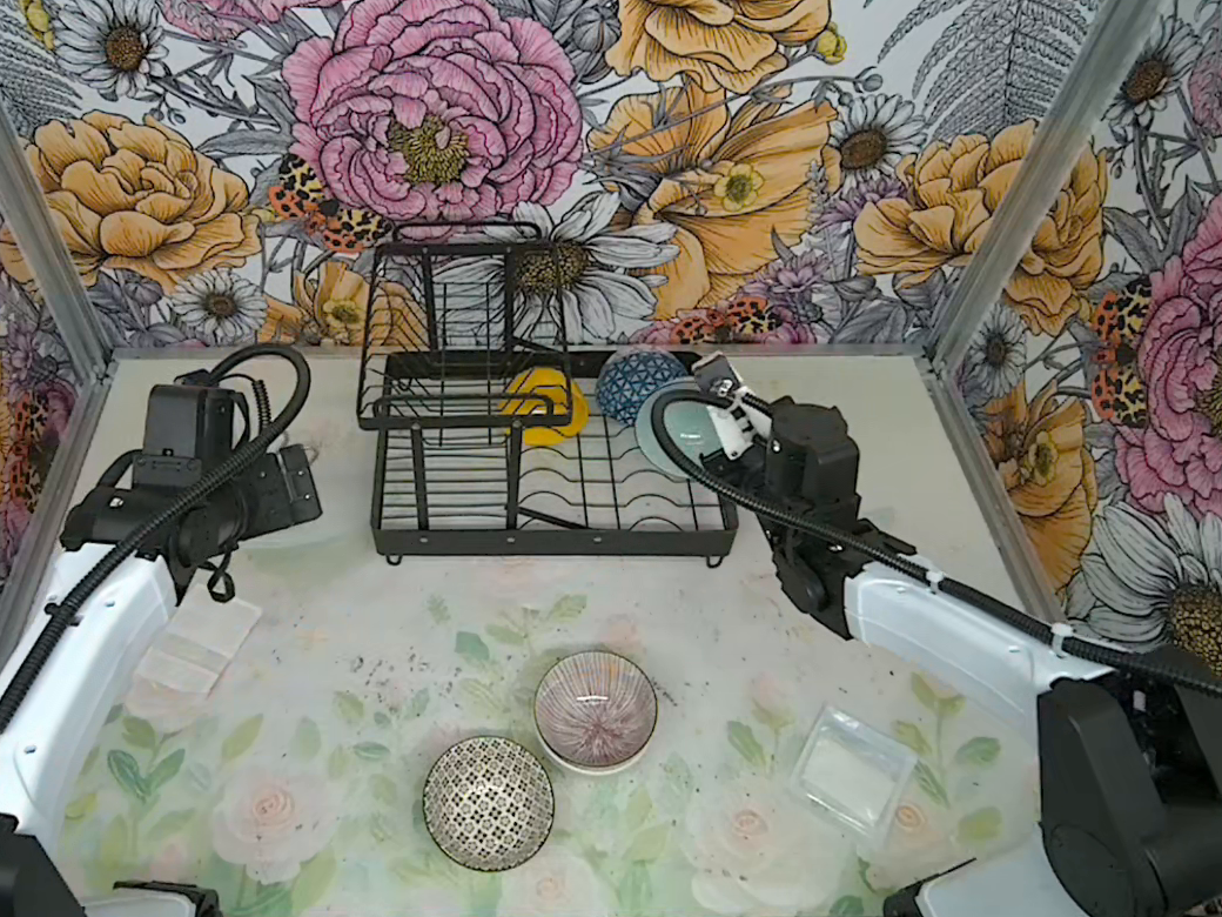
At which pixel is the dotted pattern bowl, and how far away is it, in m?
(490, 803), 0.845 m
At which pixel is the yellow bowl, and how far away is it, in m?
(543, 392), 0.838 m
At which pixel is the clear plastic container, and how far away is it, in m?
(850, 774), 0.874 m
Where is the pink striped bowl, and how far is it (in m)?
(598, 710), 0.877 m
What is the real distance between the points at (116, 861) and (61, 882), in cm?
44.2
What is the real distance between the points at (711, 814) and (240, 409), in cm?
58.2
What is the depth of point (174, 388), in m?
0.62
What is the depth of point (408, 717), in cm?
91.0
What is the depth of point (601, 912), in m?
0.80
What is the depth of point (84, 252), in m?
1.14
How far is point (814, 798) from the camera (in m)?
0.85
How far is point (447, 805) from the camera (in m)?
0.83
